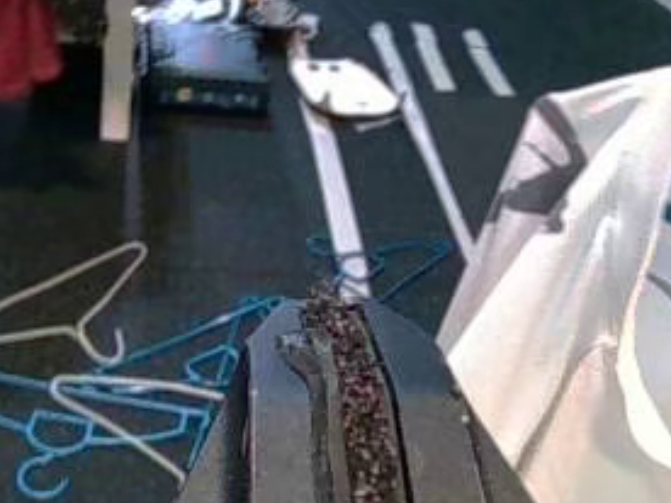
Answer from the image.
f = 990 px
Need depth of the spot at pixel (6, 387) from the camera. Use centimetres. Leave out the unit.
106.5
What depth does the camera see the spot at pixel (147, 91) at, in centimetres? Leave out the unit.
155.2
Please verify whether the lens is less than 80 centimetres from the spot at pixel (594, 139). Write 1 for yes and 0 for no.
1
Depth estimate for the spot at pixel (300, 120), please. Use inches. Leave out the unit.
64.3
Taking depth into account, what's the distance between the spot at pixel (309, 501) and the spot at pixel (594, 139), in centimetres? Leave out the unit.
28.3
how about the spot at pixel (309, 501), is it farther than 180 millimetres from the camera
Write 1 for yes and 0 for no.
0
